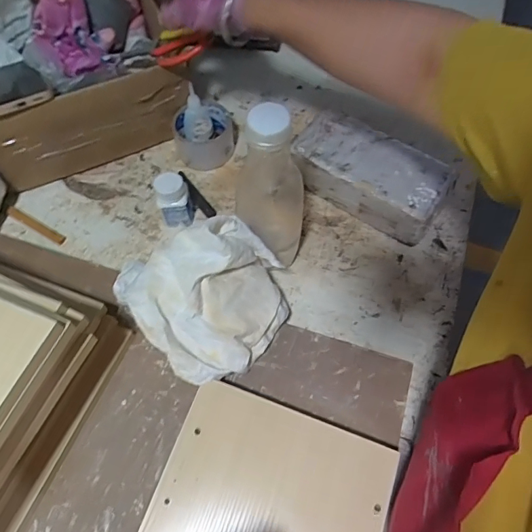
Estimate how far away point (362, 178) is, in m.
0.547
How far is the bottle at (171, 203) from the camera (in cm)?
56.0
